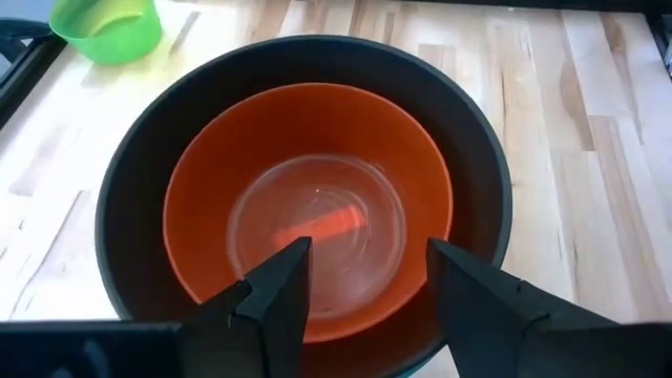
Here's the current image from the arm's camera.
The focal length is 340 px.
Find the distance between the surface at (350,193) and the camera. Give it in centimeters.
17.7 cm
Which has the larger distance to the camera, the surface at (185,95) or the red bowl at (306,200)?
The red bowl at (306,200)
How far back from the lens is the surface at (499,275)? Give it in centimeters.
7.7 cm
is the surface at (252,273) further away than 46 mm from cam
Yes
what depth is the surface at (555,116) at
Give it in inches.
13.9 in
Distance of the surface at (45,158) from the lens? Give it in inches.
13.8 in
